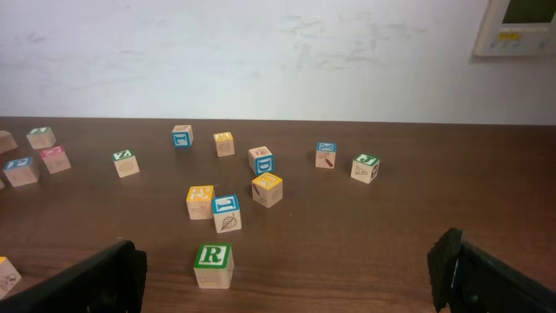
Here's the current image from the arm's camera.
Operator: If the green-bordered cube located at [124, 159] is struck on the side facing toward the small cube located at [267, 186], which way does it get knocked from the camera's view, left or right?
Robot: left
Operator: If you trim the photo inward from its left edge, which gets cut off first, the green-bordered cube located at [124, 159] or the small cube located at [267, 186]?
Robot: the green-bordered cube
